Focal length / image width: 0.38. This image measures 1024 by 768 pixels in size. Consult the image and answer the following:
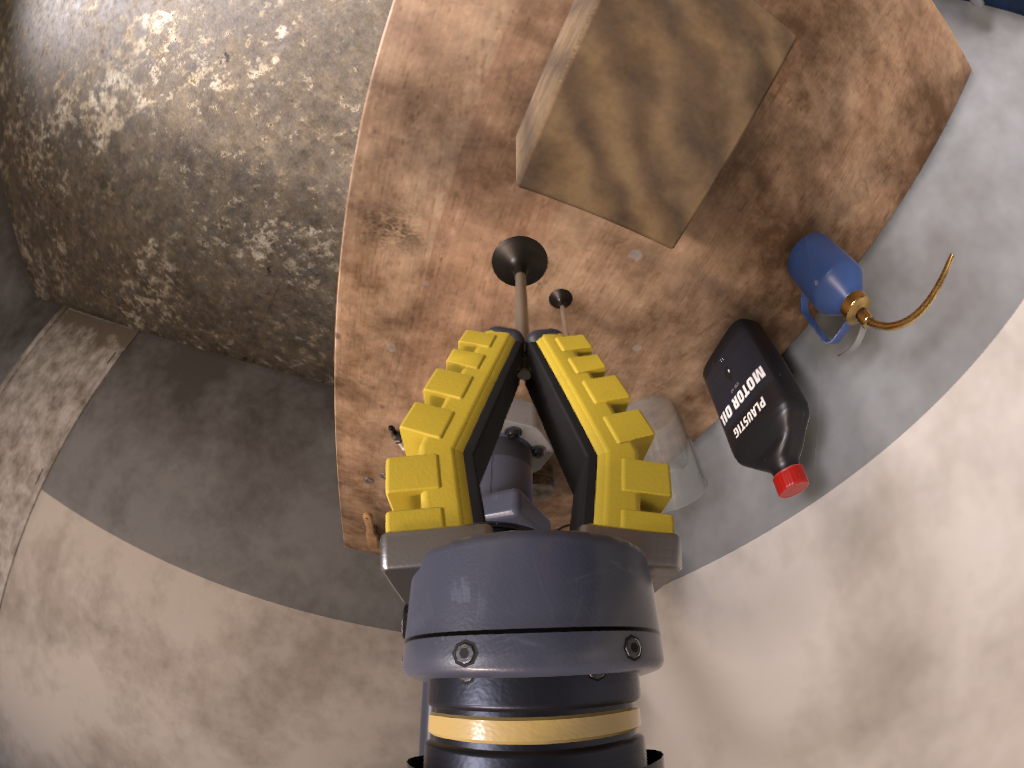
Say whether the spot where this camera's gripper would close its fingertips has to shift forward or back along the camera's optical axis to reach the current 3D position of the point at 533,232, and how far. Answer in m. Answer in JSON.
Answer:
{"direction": "forward", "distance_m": 0.258}

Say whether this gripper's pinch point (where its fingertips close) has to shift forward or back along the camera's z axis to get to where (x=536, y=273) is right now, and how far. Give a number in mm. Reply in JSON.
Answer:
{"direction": "forward", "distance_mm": 65}

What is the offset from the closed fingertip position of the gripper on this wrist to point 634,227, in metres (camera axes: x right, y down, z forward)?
(0.071, -0.096, 0.095)

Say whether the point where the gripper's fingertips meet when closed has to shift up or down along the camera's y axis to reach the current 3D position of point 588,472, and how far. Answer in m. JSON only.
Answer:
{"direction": "down", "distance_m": 0.021}

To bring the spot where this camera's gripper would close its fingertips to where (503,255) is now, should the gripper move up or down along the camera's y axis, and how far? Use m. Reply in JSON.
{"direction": "up", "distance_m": 0.061}

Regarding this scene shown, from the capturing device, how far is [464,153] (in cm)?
31.9

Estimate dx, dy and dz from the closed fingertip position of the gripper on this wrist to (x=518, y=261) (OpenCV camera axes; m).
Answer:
(-0.001, -0.057, 0.056)

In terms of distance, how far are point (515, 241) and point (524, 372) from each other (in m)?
0.083

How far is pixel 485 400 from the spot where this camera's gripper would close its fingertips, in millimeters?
24

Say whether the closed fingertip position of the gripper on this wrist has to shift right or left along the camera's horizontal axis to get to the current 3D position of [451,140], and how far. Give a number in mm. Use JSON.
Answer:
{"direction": "left", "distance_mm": 60}

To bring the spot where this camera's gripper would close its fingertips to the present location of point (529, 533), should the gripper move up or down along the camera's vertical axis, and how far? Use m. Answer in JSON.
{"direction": "down", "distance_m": 0.024}

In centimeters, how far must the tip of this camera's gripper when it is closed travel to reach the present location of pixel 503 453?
42.2

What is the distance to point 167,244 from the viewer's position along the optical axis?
118.4 cm

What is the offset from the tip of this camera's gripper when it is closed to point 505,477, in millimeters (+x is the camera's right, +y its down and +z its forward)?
(-13, 125, 385)

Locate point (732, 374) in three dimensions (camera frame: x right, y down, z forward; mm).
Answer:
(280, -12, 441)

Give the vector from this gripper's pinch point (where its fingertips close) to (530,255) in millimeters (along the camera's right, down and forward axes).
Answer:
(5, -61, 57)

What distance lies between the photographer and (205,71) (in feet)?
2.345

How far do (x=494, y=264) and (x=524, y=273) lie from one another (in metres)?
0.020

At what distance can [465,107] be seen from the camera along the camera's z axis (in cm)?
28.5
